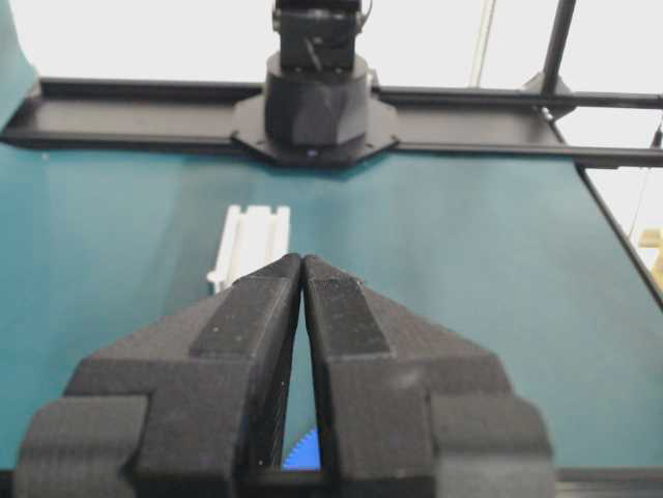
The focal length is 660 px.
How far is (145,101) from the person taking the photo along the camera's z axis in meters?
0.797

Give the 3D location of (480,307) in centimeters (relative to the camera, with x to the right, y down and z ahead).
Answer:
(12.2, 4.8, 50.0)

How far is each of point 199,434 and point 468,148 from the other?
0.687 meters

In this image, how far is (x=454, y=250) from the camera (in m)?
0.568

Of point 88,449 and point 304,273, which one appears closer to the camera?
point 88,449

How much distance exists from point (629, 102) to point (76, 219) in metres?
0.668

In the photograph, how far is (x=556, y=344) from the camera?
46.7 cm

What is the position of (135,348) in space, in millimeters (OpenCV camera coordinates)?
(-28, 15, 99)

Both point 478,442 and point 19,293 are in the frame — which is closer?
point 478,442

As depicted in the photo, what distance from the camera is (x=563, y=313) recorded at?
1.629ft

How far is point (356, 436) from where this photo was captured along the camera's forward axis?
0.080m

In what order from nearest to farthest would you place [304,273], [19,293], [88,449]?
[88,449]
[304,273]
[19,293]

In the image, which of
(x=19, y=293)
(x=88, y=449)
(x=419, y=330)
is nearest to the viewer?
(x=88, y=449)

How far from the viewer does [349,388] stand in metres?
0.089

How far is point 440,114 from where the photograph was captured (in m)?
0.810

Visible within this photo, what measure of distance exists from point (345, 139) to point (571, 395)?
352mm

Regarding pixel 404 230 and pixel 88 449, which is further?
pixel 404 230

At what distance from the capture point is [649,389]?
0.431 metres

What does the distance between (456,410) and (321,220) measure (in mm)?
524

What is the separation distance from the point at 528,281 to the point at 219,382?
1.563ft

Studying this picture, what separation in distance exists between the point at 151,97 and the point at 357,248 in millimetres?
390

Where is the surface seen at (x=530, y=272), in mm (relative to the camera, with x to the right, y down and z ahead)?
(174, 23, 542)

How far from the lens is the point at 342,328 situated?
0.357 ft
